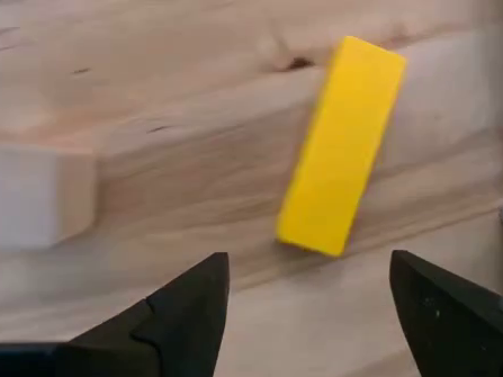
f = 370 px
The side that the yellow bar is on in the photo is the right.
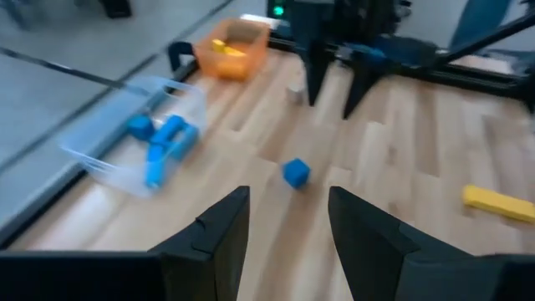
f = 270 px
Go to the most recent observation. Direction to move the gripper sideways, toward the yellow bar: right.
